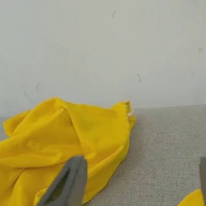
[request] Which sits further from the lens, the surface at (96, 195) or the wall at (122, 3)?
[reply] The more distant is the wall at (122, 3).
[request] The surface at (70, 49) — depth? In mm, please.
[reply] I'd say 605 mm.
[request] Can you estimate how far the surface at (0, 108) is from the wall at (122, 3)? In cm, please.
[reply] I get 39.2 cm.
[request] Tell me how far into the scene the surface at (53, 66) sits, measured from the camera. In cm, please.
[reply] Looks like 63.6 cm.
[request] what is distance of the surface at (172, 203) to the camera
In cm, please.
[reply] The surface at (172, 203) sits about 26.8 cm away.
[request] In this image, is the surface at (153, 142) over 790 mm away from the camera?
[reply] No.
